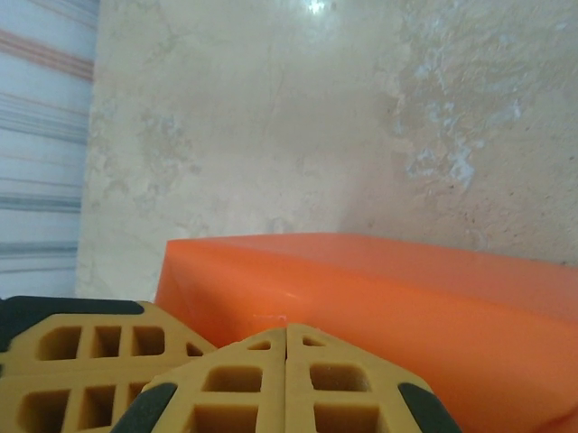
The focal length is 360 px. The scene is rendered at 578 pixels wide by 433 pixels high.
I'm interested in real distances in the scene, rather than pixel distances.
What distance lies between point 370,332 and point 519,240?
156mm

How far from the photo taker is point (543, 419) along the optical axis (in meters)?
0.07

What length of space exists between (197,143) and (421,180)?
0.24 metres

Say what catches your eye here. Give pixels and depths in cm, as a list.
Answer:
- paper (424,298): 8.8 cm

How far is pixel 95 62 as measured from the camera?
1.779 feet

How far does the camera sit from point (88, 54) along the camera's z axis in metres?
0.58

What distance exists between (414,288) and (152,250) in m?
0.38

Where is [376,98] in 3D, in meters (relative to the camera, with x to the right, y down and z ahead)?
(0.065, -0.084, 0.257)

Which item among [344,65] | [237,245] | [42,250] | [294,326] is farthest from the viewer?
[42,250]

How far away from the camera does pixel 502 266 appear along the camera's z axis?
0.495 ft

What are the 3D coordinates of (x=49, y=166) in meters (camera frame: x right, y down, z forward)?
(-0.374, -0.075, 0.554)

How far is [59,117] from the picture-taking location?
55.7cm

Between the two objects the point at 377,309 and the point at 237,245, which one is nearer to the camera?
the point at 377,309

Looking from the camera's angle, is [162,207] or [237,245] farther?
[162,207]

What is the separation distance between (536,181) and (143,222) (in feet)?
1.31

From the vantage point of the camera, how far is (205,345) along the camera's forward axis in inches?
4.61

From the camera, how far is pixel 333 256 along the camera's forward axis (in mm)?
133

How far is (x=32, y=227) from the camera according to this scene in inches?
21.44
